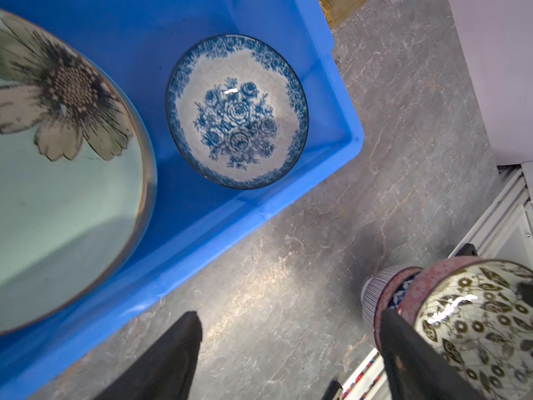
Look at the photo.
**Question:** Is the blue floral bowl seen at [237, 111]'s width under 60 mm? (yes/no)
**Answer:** No.

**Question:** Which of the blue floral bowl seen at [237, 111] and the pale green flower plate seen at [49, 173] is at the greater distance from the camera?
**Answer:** The blue floral bowl.

